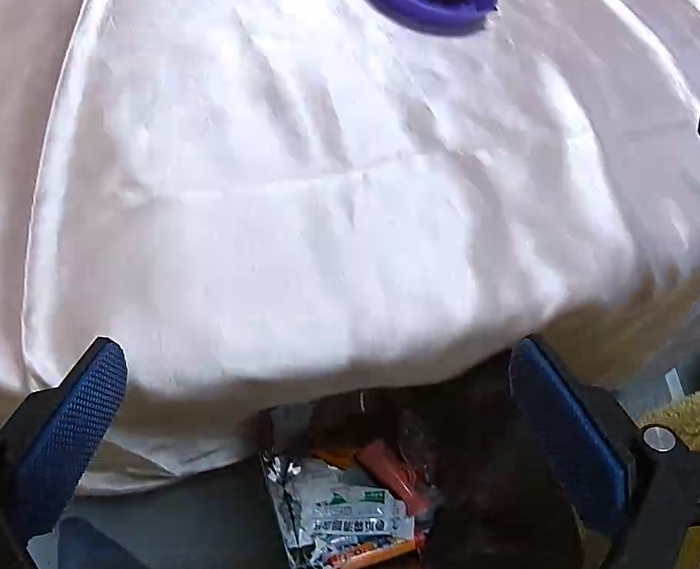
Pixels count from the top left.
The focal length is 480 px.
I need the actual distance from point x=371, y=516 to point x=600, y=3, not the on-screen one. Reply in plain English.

Close to 50.8 centimetres.

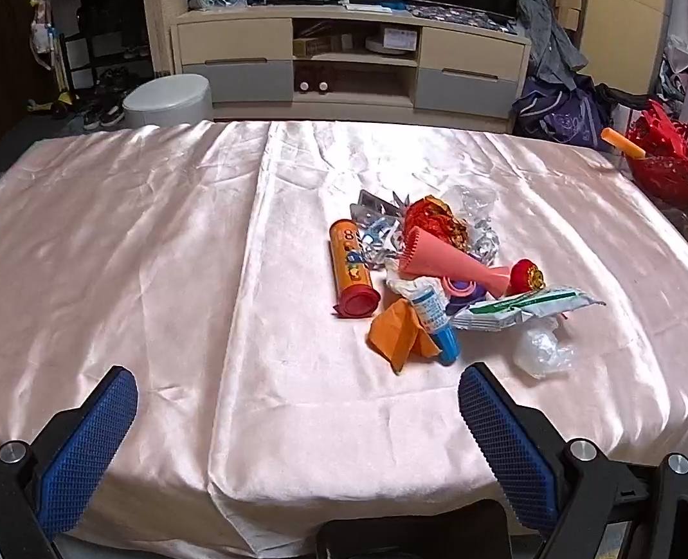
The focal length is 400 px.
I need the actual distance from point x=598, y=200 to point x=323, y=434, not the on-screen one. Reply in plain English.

Close to 50.2 centimetres.

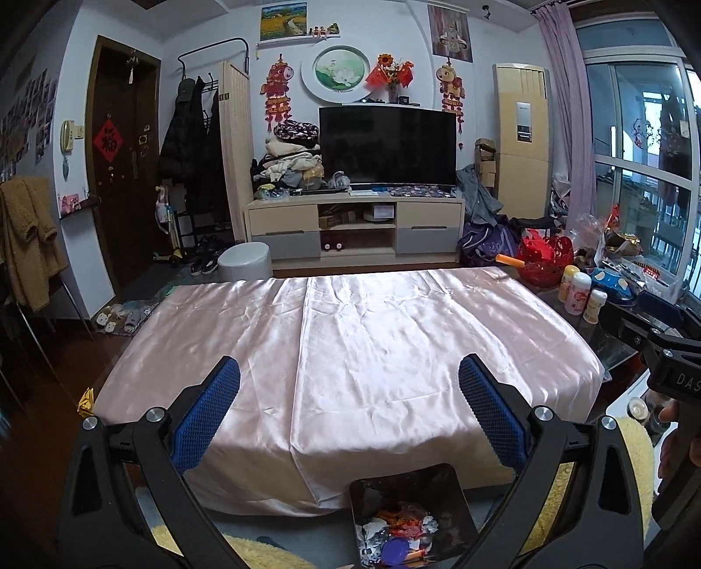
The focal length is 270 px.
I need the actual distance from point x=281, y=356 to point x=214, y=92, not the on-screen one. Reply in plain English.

Close to 231.0 centimetres.

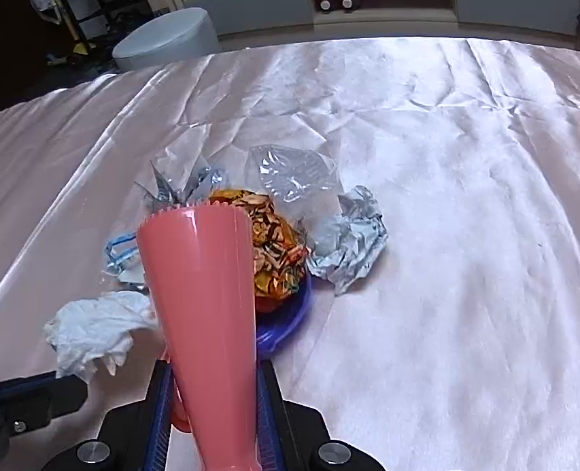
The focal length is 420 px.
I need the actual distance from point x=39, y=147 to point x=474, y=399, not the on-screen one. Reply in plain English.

Close to 47.3 centimetres.

